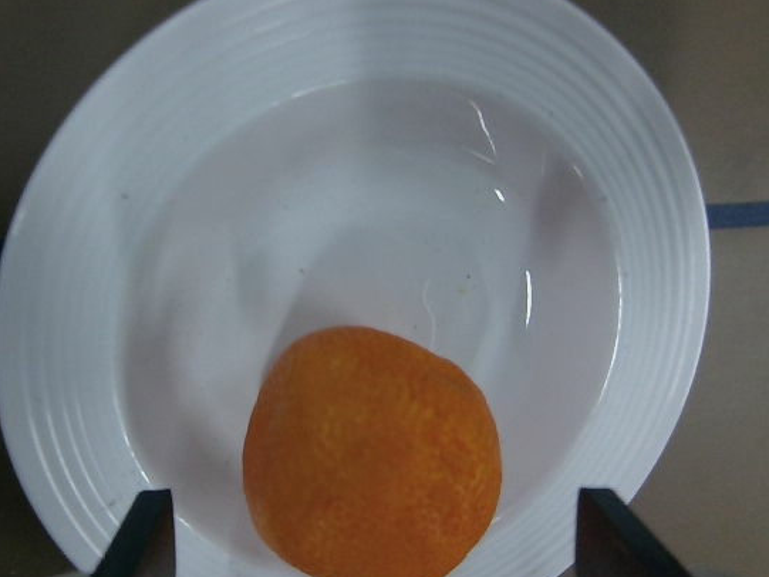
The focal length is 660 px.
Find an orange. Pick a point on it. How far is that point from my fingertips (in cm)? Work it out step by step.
Where the fingertips would meet: pixel (369, 506), depth ≈ 16.0 cm
Orange: pixel (373, 465), depth ≈ 17.1 cm
Forward = object depth - fingertip depth = 17.1 - 16.0 = 1.1 cm
Right of the fingertips ≈ 0.2 cm
Down from the fingertips ≈ -0.7 cm
Total distance = √(forward² + right² + down²) = √(1.1² + 0.2² + (-0.7)²) = 1.3 cm
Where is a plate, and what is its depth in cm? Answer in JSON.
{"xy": [401, 142], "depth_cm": 19.9}
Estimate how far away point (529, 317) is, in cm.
23.4
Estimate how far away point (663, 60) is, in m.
0.230
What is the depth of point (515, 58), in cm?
18.5
